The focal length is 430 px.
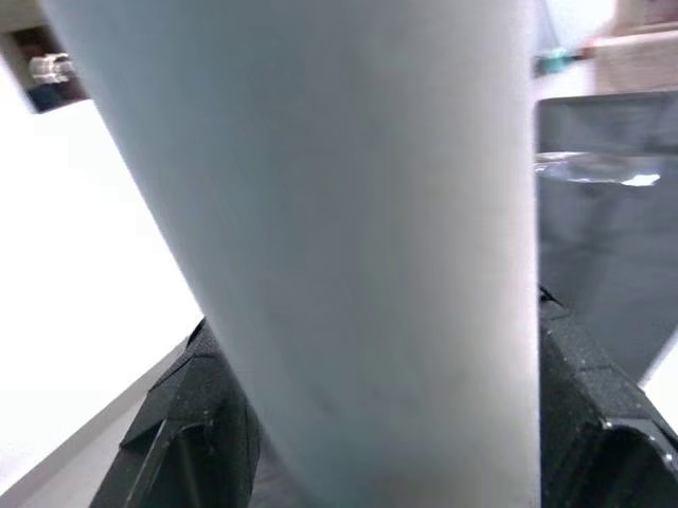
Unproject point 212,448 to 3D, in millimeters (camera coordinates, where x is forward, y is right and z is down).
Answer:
(62, -18, 29)

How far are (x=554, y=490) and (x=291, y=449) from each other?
0.039 meters

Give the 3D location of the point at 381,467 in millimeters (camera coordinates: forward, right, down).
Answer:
(60, 6, 31)

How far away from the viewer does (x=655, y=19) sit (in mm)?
835

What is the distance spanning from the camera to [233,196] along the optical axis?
52mm

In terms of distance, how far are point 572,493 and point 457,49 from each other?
6.3 centimetres

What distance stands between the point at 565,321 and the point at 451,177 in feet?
0.130

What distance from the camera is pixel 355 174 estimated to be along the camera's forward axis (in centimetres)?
4.9

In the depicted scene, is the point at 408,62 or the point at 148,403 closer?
the point at 408,62

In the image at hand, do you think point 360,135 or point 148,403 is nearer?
point 360,135

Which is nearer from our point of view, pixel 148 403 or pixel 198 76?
pixel 198 76

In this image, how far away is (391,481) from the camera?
0.198 feet

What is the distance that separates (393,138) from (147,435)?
0.053m

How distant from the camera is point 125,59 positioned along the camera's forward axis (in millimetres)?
50

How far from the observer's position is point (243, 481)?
0.224ft

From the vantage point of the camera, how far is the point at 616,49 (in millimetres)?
844

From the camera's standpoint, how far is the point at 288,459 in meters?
0.064

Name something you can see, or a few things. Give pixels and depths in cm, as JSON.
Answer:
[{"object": "leg", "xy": [350, 213], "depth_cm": 5.1}]
